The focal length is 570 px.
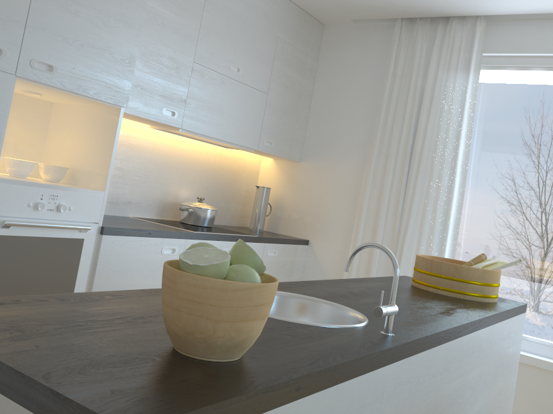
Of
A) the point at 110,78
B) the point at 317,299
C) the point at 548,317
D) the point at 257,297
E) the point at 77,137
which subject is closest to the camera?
the point at 257,297

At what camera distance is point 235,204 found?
15.2ft

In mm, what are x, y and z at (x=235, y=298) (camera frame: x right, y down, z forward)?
(-66, 147, 937)

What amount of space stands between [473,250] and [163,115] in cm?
225

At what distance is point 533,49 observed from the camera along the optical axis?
3683 millimetres

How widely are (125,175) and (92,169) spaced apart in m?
0.76

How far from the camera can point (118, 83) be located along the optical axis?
278cm

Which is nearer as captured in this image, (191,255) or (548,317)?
(191,255)

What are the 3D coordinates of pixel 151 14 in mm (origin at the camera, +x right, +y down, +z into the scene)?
(-697, -1068, 3120)

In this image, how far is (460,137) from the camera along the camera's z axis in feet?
12.6

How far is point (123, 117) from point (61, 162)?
0.49 metres

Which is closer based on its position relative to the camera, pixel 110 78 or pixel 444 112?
pixel 110 78

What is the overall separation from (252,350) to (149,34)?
248 centimetres

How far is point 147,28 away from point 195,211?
4.27 feet

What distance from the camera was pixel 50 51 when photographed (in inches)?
96.7

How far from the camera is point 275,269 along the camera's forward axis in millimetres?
4187

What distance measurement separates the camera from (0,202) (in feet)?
7.95

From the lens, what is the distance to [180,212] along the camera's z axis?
3985 millimetres

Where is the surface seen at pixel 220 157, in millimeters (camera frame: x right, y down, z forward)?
(-428, -379, 4401)

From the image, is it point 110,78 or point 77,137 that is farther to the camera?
point 77,137

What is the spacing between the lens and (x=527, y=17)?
3.71 m

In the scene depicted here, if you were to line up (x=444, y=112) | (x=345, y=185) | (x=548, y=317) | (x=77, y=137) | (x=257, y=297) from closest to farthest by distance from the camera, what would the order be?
(x=257, y=297) → (x=77, y=137) → (x=548, y=317) → (x=444, y=112) → (x=345, y=185)

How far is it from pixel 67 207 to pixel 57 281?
35cm
